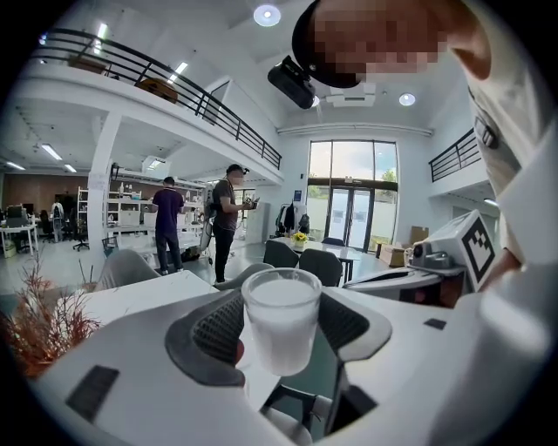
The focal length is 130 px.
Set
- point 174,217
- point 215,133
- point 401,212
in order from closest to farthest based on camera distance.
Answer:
1. point 174,217
2. point 215,133
3. point 401,212

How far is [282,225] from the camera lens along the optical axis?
16.405 feet

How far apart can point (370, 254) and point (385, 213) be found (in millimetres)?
1649

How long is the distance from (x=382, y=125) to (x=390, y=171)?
72.26 inches

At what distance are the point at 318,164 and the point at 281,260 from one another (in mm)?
5051

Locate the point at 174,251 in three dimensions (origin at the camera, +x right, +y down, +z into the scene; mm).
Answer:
(-1762, 511, 1865)

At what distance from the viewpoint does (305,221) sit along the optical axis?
15.518ft

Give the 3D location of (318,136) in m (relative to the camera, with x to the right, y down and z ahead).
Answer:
(1.766, -3.772, 5.100)

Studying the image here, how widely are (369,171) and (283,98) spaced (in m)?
4.638

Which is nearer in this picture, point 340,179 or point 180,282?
point 180,282

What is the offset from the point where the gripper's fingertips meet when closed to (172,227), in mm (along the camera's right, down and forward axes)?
(-1742, 53, 1690)

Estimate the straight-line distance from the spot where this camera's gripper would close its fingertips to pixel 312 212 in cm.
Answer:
551.2

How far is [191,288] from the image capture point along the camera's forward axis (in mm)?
484

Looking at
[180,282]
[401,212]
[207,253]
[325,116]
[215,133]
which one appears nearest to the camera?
[180,282]

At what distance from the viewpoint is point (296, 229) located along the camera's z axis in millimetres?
4841

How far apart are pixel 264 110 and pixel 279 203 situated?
3997 millimetres

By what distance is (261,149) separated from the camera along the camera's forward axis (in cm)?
454.7

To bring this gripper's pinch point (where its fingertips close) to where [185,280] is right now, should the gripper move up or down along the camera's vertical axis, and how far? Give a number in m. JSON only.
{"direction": "down", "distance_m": 0.237}

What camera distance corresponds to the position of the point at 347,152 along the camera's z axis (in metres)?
4.730

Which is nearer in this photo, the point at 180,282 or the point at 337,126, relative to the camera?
the point at 180,282

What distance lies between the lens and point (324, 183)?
517.4 centimetres

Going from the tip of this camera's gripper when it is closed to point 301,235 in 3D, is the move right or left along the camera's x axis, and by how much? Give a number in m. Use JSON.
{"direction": "right", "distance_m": 0.280}

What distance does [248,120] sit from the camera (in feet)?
12.667

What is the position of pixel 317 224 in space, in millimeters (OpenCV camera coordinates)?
(1618, 125, 5315)

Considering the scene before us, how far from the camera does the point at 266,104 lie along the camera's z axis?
4.222 metres

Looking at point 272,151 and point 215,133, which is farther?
point 272,151

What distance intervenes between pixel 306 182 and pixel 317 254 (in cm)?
464.4
